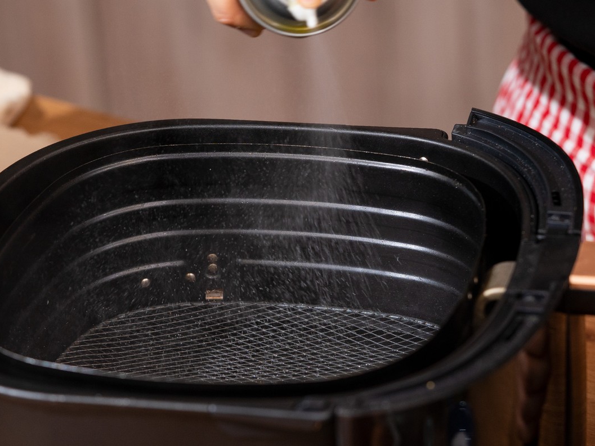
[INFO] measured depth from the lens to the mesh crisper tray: 0.544 m
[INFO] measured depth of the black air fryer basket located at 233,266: 0.569 m
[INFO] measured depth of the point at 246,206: 0.563 m
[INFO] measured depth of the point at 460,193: 0.525 m
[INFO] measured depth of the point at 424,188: 0.538 m
